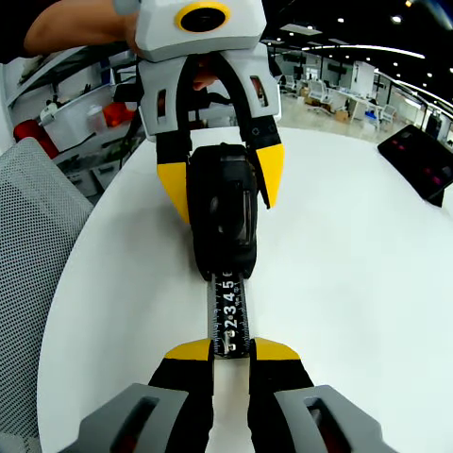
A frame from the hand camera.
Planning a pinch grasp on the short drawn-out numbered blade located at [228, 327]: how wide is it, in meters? 0.022m
